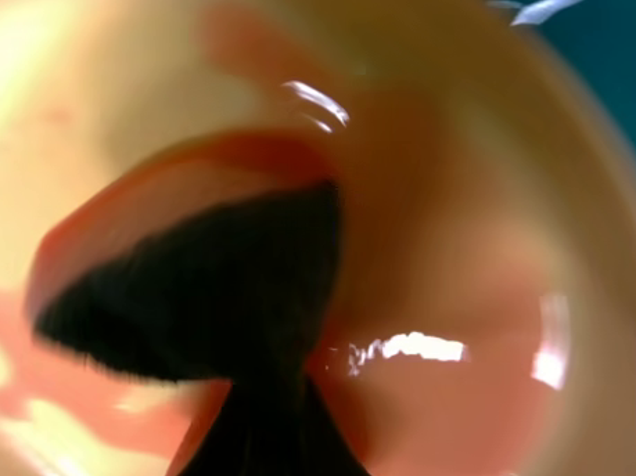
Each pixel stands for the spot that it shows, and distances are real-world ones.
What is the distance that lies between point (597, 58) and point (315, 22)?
47 millimetres

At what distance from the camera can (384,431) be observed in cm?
10.8

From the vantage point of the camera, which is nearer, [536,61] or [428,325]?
[536,61]

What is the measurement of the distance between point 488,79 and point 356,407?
75 millimetres

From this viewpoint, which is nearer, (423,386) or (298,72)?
(298,72)

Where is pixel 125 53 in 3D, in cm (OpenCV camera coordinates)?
(-3.7, -3.5, 8.2)

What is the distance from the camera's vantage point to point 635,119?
80 millimetres

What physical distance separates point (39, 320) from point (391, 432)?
0.094m

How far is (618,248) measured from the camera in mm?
88

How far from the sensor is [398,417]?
10.7 cm

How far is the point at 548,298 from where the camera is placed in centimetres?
9.4

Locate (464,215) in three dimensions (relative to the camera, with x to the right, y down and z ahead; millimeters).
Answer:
(28, -4, 90)

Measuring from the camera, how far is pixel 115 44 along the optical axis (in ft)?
0.266

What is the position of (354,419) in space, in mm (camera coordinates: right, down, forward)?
(8, 43, 108)

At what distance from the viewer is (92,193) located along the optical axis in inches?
3.77

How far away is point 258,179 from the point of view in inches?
3.47

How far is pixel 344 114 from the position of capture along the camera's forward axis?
8.3cm

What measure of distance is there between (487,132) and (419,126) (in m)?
0.012

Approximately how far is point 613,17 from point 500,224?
0.038 meters

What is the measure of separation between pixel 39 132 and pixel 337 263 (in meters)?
0.070
